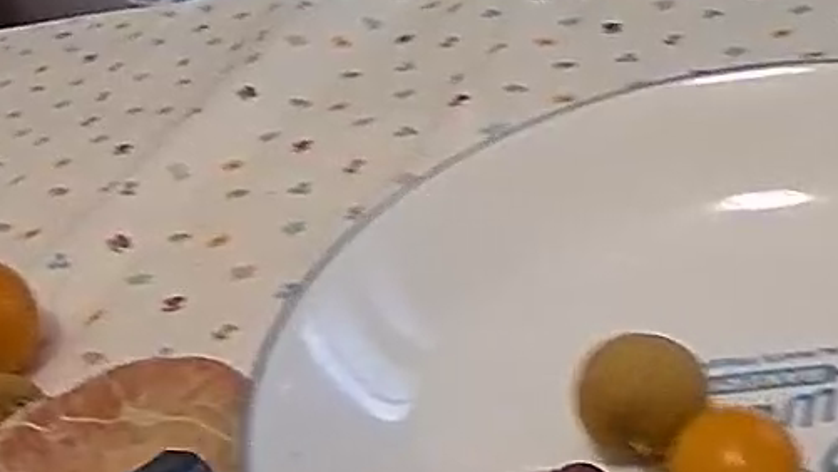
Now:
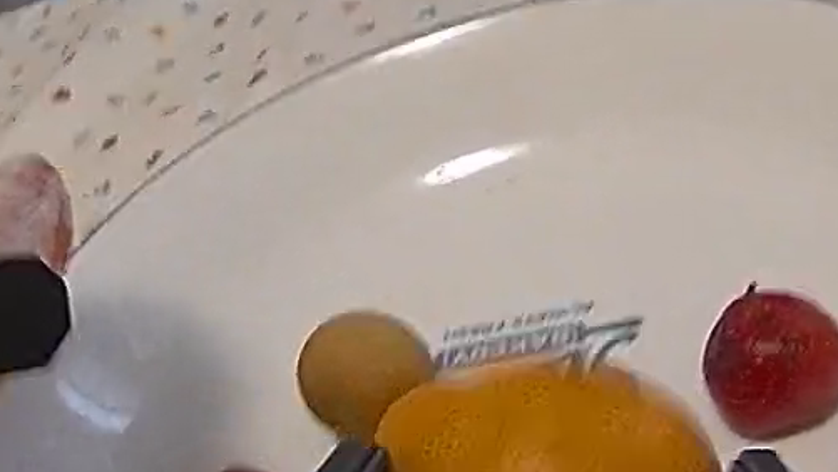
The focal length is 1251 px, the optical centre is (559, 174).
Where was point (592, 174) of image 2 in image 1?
[836, 230]
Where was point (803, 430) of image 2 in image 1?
out of view
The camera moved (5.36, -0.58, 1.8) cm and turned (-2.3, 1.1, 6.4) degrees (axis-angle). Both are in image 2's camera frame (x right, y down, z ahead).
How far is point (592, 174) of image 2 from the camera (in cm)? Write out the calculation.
In image 1: (836, 230)
Lens distortion: small
With the camera's turn undone = (836, 230) rotated by (2.3, -1.1, -6.4) degrees = (813, 150)
Parallax in x = 813 - 592 = 221 px
Pixels from centre = 813 - 559 = 254 px
Depth = (focal length * move right - pixels from centre * move ahead) / parallax = (1251 * 5.36 - 254 * 1.8) / 221 = (6705.36 - 457.2) / 221 = 6248.16 / 221 = 28.3 cm
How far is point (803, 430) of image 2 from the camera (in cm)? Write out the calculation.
In image 1: out of view, so can't triangulate
Estimated depth ≈ 20.7 cm
